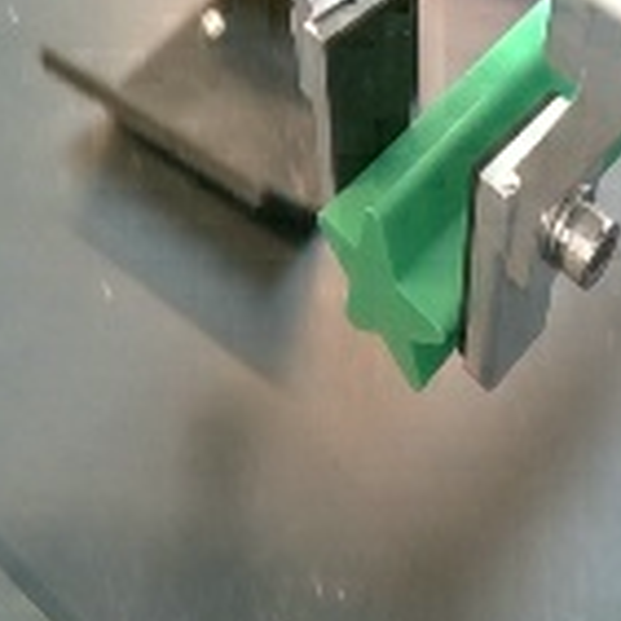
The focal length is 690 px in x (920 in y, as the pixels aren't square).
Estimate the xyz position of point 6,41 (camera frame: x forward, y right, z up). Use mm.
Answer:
(384, -154, 102)

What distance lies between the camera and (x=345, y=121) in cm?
13.9

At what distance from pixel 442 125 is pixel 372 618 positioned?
0.12 m

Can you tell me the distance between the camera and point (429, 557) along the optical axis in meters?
0.21

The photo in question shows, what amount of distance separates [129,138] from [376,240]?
0.745ft

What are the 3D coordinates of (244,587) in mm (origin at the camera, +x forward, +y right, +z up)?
(216, -21, -66)

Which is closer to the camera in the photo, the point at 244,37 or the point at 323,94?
the point at 323,94

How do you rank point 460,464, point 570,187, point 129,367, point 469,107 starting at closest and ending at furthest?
point 570,187 → point 469,107 → point 460,464 → point 129,367

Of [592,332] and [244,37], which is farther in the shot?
[244,37]

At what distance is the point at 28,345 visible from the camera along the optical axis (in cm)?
27.8

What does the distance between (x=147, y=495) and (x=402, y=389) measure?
0.302 ft

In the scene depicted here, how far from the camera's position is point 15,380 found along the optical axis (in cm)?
27.1

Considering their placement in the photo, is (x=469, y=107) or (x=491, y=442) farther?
(x=491, y=442)

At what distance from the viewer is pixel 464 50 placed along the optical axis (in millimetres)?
335

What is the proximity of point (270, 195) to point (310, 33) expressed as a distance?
4.98 inches

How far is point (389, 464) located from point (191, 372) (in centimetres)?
8.0

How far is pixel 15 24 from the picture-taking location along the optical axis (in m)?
0.39

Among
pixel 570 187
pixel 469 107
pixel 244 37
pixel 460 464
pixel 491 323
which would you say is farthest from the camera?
pixel 244 37

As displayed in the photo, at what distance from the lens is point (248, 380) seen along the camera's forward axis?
256mm

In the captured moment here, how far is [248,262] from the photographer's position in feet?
0.93

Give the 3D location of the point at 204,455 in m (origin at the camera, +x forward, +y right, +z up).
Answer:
(0.242, -0.036, -0.038)

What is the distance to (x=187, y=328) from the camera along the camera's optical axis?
0.27 metres
